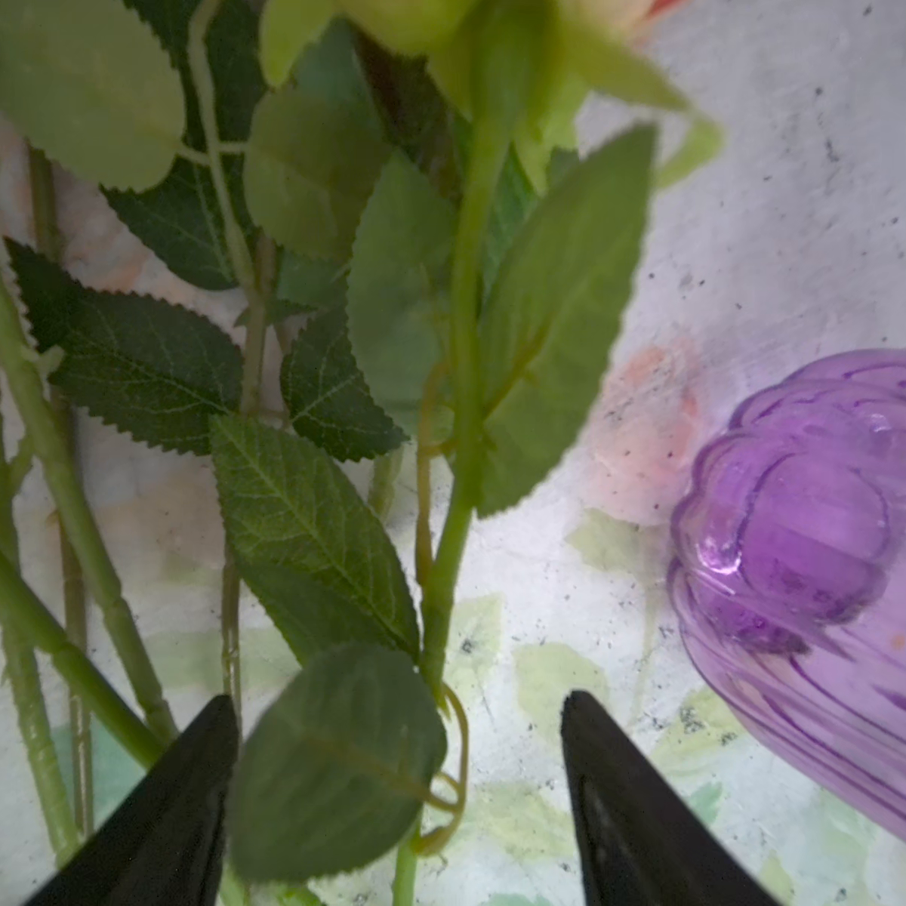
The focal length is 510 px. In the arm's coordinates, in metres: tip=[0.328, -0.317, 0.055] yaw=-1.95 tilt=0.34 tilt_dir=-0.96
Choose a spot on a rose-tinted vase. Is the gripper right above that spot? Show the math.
Rose-tinted vase: pixel (892, 442)
Going straight down, the gripper lands at: (407, 726)
Gap right in the image: about 0.101 m
Gap up in the image: about 0.047 m
Image right, in the arm's axes = (cos(yaw), sin(yaw)) = (cos(-1.95), sin(-1.95)) = (-0.370, -0.929)
Image up, in the arm's axes = (-sin(yaw), cos(yaw)) = (0.929, -0.370)
Move = gap right * image right + gap up * image up = 0.101 * (-0.370, -0.929) + 0.047 * (0.929, -0.370) = (0.006, -0.111) m
Goal = tip + move = (0.328, -0.317) + (0.006, -0.111) = (0.334, -0.428) m
Distance to move = sqrt(0.006^2 + (-0.111)^2) = 0.111 m
Lined up (within 0.02 m)? 0.111 >= 0.02, so no
